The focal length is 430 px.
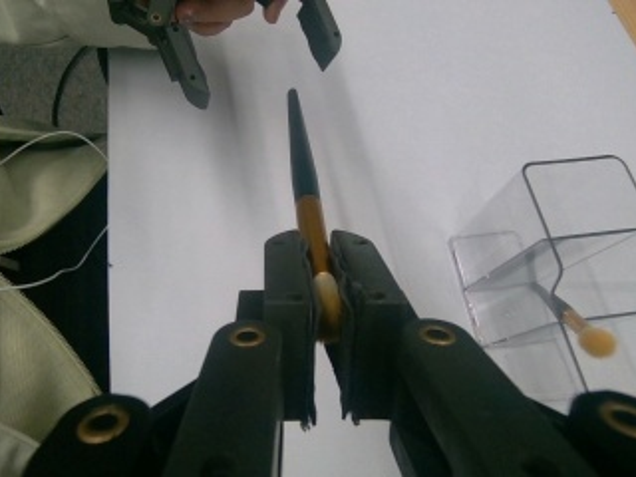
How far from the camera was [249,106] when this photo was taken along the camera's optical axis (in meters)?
0.36

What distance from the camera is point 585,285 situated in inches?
11.43

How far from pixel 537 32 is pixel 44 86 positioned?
1141 mm

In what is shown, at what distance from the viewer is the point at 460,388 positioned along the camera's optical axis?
0.06m

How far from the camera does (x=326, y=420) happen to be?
0.28 m

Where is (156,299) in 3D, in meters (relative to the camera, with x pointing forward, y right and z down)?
(0.291, -0.113, 0.042)

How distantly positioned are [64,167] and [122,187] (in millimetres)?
101

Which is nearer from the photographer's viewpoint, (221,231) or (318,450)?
(318,450)

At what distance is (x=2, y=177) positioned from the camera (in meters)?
0.34

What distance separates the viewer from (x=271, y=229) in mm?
323

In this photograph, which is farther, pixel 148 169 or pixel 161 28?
pixel 148 169

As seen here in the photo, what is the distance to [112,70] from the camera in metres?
0.36

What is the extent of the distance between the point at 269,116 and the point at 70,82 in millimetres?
981

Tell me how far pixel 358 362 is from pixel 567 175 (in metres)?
0.23

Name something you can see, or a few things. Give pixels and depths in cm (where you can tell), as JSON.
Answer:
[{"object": "organizer", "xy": [573, 259], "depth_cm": 28.5}, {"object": "brush", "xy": [301, 165]}]

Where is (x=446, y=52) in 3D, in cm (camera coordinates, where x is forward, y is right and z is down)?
(41.7, 11.9, -17.5)

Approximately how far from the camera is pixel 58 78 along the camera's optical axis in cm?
108.1

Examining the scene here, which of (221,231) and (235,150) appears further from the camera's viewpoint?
(235,150)
